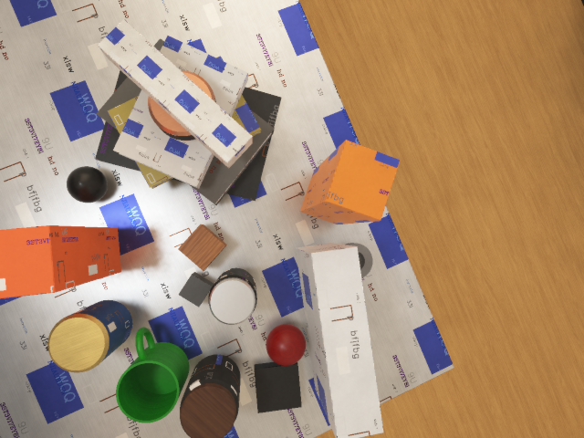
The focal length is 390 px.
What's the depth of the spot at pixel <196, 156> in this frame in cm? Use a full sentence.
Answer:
The estimated depth of the spot at pixel <196, 156> from the camera is 53.6 centimetres.
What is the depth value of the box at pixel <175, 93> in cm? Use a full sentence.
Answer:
The distance between the camera and the box at pixel <175, 93> comes out to 46.3 centimetres.
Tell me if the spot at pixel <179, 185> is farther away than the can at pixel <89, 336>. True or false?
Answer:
True
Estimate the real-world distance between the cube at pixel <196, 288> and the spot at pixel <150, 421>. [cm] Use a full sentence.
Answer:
The spot at pixel <150, 421> lies at a distance from the cube at pixel <196, 288> of about 18.1 centimetres.
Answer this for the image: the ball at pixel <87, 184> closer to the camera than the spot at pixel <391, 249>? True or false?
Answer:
True
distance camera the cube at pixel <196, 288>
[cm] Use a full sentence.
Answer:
The cube at pixel <196, 288> lies at roughly 58.5 centimetres from the camera.
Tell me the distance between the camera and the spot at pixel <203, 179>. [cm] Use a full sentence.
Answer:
From the viewpoint of this photo, the spot at pixel <203, 179> is 57.7 centimetres away.
